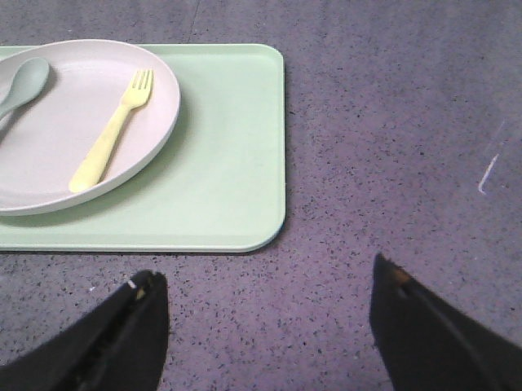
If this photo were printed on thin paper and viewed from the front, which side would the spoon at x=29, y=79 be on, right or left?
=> left
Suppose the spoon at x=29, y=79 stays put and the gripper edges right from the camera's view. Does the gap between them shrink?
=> no
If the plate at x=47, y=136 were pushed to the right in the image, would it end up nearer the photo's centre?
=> yes
